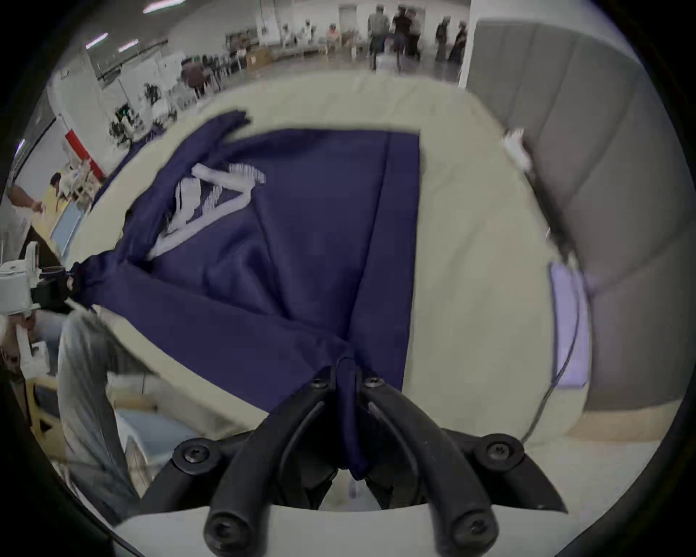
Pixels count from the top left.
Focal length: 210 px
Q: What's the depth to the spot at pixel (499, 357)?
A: 150 millimeters
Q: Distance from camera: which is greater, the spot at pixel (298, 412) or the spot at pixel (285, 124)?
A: The spot at pixel (285, 124)
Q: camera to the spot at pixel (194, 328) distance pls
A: 164 millimeters
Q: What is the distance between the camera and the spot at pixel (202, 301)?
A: 180 millimeters
